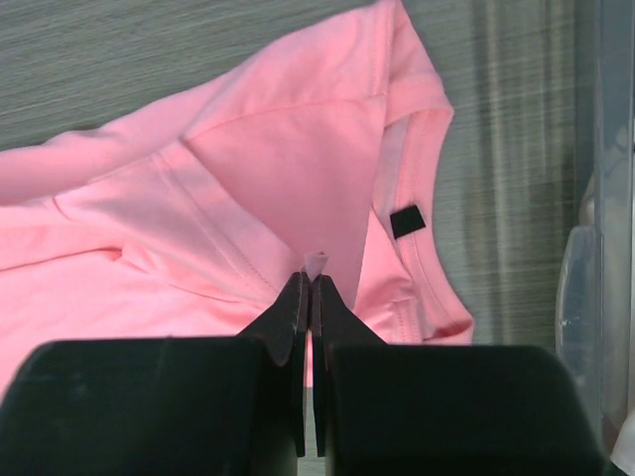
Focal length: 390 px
Determine whether the spot at pixel (x=172, y=302) is positioned farther from the camera than the spot at pixel (x=316, y=221).
(A) No (B) Yes
Answer: B
Pick the nearer of the black label at (x=402, y=223) and the spot at pixel (x=568, y=447).
(A) the spot at pixel (x=568, y=447) (B) the black label at (x=402, y=223)
Answer: A
Tell me the distance from the camera to the spot at pixel (x=234, y=51).
(A) 24 cm (B) 47 cm (C) 92 cm
Answer: A
So how far away from us is the spot at pixel (x=501, y=121) in this picture?
(A) 32 cm (B) 22 cm
Answer: B
Range to the spot at pixel (x=158, y=147)?
(A) 18 cm (B) 26 cm (C) 38 cm (D) 12 cm
Answer: B
Taking depth into account, what's the distance between the spot at pixel (x=389, y=228) and the black label at (x=402, y=223)?
(A) 2 cm (B) 1 cm
Answer: B
So how far away from us is the spot at pixel (x=389, y=228) in this picture?
(A) 92 cm (B) 39 cm (C) 60 cm (D) 25 cm
Answer: D
